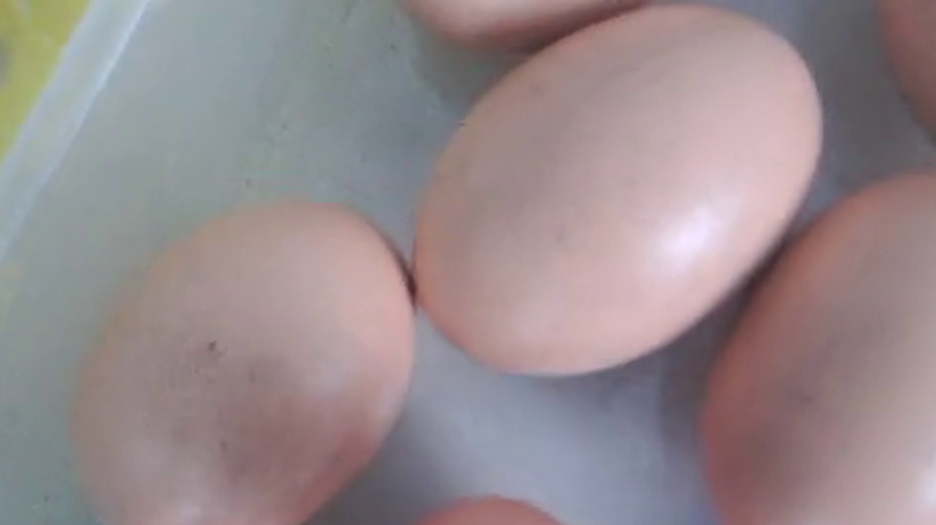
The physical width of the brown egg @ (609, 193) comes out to 0.055 m.
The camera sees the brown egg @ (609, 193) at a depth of 0.118 m.
